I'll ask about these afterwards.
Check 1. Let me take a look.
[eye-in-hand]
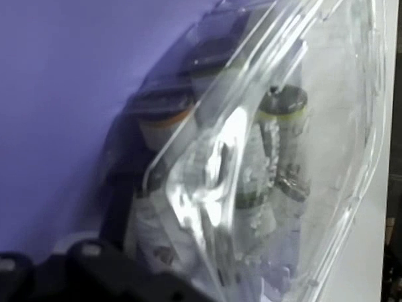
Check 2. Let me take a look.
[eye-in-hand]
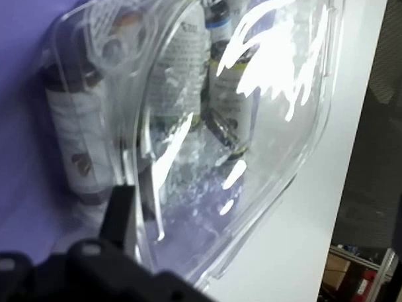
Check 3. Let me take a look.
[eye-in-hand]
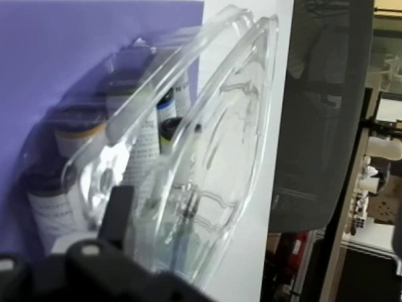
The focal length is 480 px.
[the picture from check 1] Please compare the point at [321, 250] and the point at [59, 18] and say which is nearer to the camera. The point at [59, 18]
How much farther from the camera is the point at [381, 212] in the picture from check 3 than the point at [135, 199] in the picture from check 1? 395.2cm
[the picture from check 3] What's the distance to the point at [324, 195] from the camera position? 88.2cm
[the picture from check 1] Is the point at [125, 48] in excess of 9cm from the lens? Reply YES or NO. YES
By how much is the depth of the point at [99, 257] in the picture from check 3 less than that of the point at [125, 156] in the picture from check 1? 8.8cm
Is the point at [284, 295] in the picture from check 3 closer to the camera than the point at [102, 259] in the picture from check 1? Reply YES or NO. NO
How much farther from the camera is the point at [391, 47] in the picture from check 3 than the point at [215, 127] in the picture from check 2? 495.0cm
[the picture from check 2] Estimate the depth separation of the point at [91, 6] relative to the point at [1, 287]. 2.6cm
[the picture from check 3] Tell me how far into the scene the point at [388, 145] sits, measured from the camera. 206.7cm
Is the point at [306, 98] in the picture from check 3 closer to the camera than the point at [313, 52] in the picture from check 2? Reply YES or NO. NO
